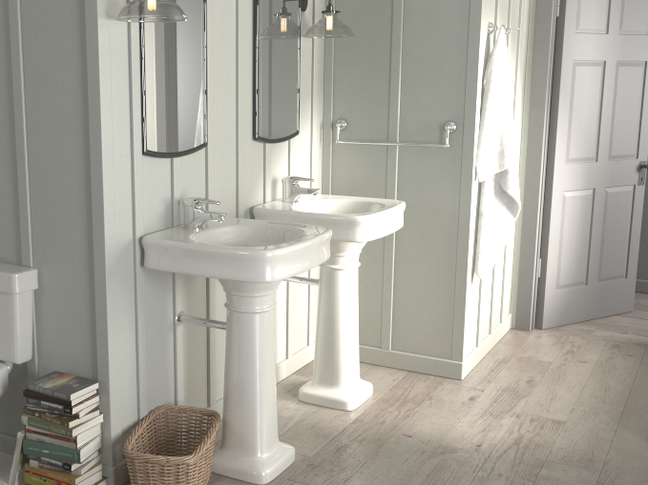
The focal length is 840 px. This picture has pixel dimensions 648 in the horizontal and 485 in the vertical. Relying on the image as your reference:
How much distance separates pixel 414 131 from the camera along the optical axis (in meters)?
4.12

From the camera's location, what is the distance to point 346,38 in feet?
13.7

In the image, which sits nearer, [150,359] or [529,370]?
[150,359]

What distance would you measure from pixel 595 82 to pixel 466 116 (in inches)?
54.2

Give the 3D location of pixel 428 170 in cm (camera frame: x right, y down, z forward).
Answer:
(49, -35, 412)

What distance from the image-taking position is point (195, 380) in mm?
3398

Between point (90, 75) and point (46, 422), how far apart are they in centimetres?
118

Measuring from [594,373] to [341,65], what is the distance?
1977mm

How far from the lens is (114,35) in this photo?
2725 mm

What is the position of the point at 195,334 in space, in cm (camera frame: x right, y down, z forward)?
(-52, 37, 337)

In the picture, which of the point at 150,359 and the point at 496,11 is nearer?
the point at 150,359

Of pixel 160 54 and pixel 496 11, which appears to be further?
pixel 496 11

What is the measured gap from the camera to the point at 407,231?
4.22m

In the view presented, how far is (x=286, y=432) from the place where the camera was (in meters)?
3.52

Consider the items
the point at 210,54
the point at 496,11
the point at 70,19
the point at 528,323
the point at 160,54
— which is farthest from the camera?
the point at 528,323

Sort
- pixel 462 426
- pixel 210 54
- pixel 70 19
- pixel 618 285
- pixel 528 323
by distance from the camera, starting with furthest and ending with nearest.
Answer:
1. pixel 618 285
2. pixel 528 323
3. pixel 462 426
4. pixel 210 54
5. pixel 70 19

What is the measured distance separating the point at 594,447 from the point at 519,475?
1.49 feet

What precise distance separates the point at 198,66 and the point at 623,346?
296 cm

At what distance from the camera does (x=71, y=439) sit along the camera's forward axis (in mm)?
2765

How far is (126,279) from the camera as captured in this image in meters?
2.91

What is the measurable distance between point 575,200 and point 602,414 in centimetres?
160

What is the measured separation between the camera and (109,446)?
2913 mm

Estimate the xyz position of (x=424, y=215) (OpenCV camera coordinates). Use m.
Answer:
(0.48, -0.13, 4.17)
